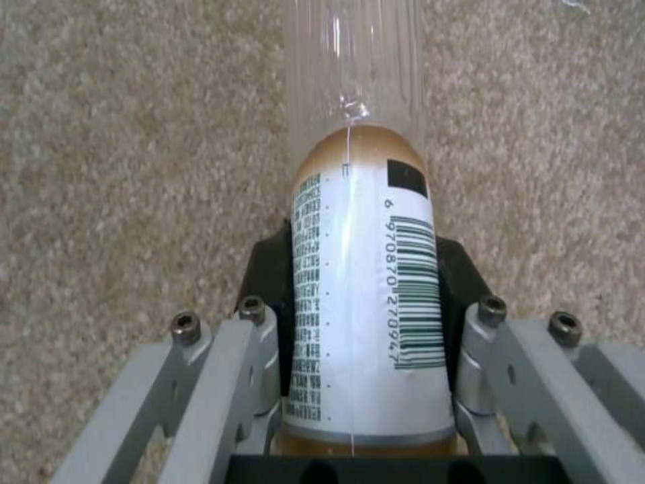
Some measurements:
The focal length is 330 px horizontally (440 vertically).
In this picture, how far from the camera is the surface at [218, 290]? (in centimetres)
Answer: 11.5
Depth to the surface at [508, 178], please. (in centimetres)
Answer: 15.2
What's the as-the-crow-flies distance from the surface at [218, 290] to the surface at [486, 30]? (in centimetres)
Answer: 16.5
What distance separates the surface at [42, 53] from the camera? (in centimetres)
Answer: 12.2
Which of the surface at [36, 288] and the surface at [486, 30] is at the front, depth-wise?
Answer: surface at [36, 288]
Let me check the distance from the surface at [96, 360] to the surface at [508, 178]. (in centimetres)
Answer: 17.4
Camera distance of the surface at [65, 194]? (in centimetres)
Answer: 11.2
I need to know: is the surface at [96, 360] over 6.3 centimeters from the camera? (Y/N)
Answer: Y
